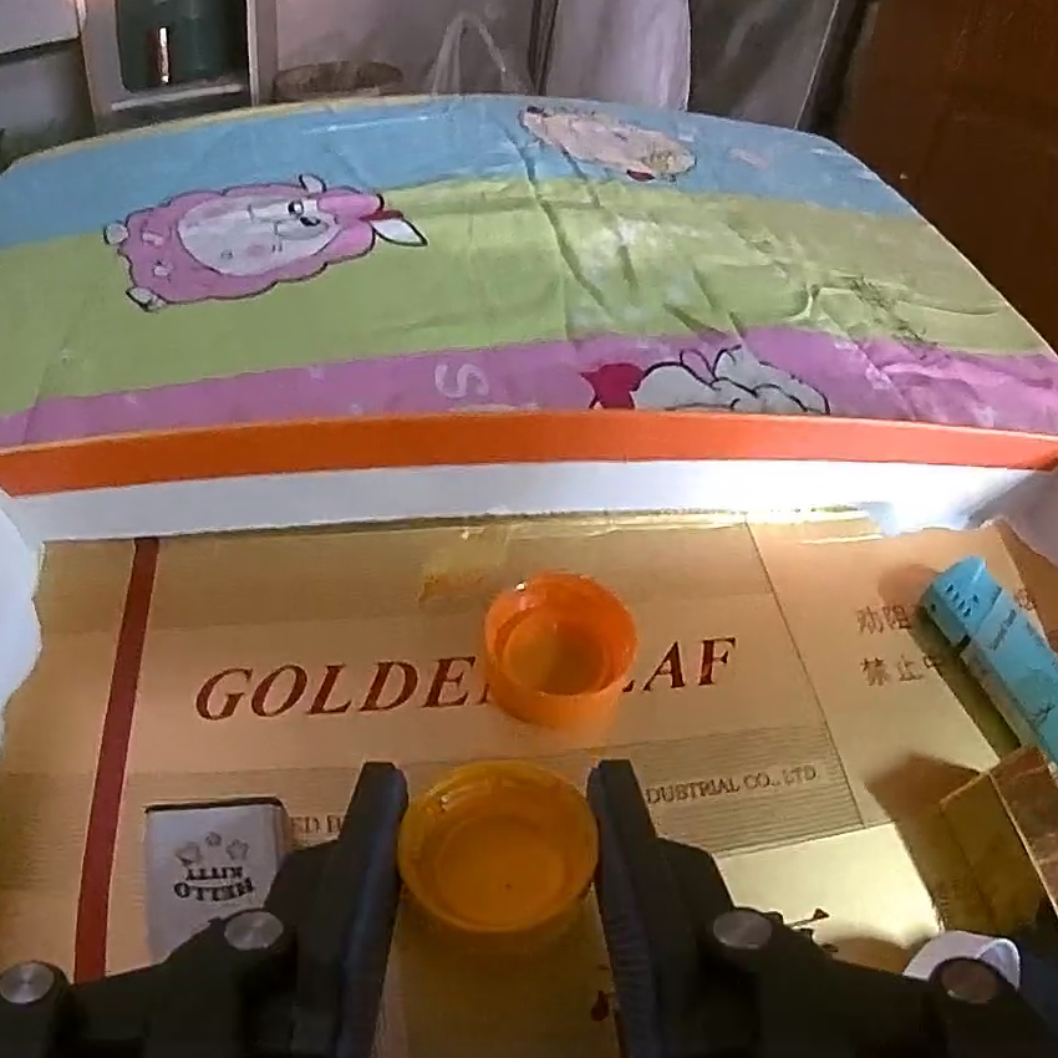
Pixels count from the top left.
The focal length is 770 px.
Determine the vector, in centimetres, from the camera's origin to the white Hello Kitty lighter, with components along x right, y down, z forward.
=> (-4.7, 4.6, 11.2)
